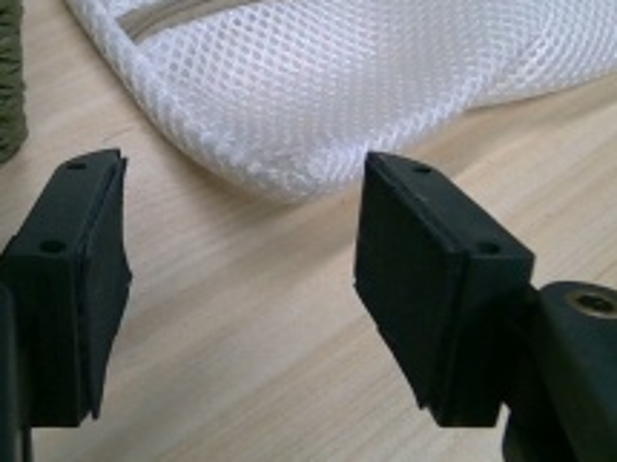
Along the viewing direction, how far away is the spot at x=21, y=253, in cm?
7.2 cm

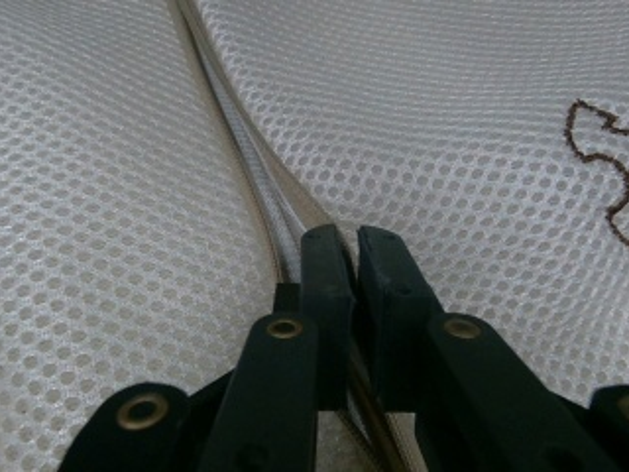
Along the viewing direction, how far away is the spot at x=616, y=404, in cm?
5.7 cm

